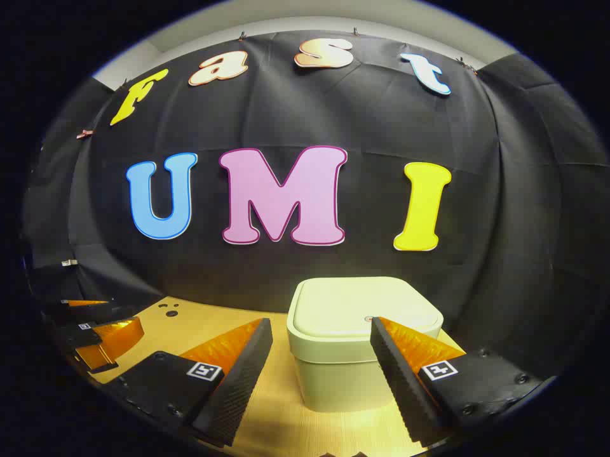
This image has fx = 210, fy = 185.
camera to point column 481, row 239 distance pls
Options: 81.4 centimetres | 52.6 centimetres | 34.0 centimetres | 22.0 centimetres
52.6 centimetres

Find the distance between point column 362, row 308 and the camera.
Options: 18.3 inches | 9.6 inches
9.6 inches

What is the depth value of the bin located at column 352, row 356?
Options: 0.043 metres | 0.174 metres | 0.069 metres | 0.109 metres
0.174 metres

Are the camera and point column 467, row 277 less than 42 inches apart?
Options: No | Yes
Yes

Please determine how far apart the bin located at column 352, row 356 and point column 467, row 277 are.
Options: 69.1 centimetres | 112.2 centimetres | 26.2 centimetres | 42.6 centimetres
69.1 centimetres

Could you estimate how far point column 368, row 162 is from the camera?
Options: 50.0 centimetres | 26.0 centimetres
50.0 centimetres

